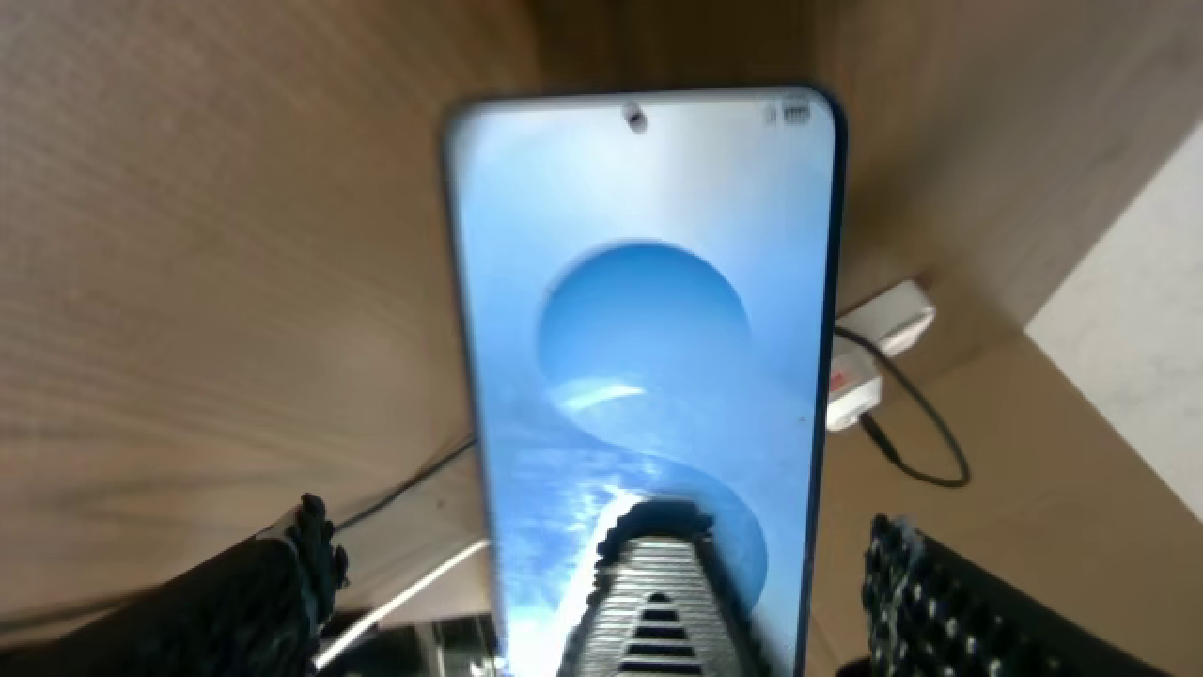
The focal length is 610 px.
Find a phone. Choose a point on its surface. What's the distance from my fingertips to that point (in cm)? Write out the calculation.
Where the fingertips would meet: pixel (600, 555), depth: about 9.5 cm
Phone: pixel (645, 204), depth: about 11.7 cm
Forward = object depth - fingertip depth = 11.7 - 9.5 = 2.2 cm
Right of the fingertips: about 0.8 cm
Down from the fingertips: about -6.0 cm
Distance = sqrt(forward^2 + right^2 + down^2) = sqrt(2.2^2 + 0.8^2 + (-6.0)^2) = 6.4 cm
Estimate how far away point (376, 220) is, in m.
0.172
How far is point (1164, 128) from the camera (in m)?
0.378
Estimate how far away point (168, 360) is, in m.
0.182
